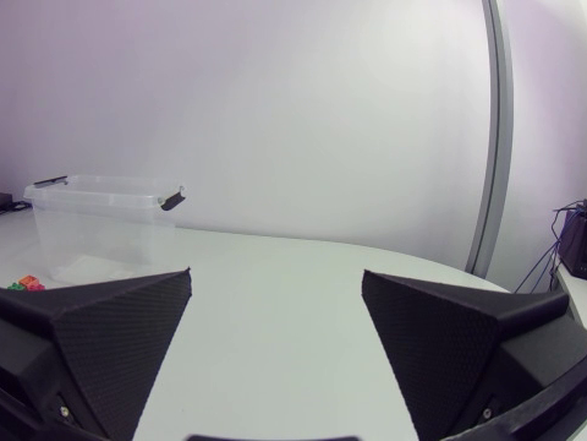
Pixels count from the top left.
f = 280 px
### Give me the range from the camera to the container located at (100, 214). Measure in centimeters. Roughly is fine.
34 centimeters

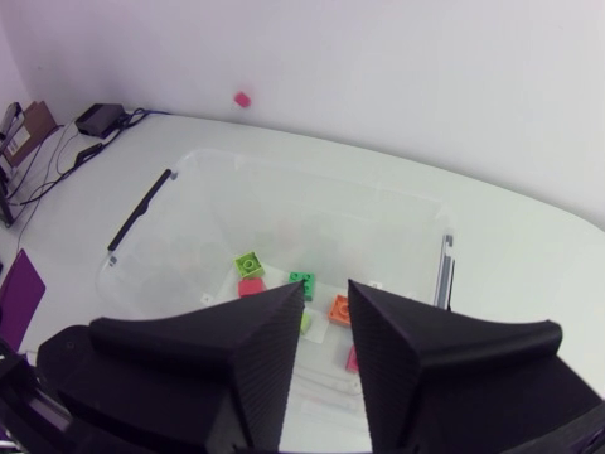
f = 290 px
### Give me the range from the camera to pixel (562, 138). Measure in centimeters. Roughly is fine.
31 centimeters

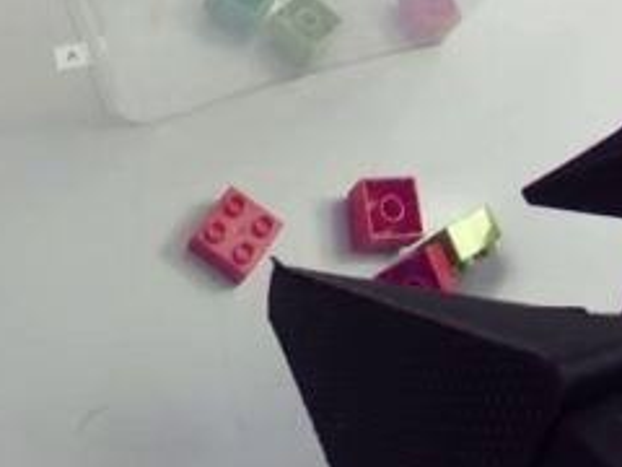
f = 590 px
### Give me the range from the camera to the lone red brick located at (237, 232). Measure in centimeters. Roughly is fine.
27 centimeters

